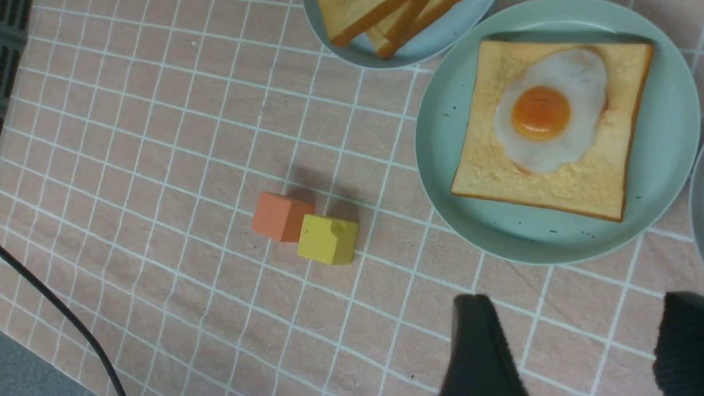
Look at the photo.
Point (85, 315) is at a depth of 59.0 cm.
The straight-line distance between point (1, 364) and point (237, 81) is 177.3 cm.
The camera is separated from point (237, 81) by 52.0 cm.
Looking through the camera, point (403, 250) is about 41.9 cm away.
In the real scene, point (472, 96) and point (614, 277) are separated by 16.1 cm, point to point.
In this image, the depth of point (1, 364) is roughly 177.0 cm.
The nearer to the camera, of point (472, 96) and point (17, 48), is point (472, 96).
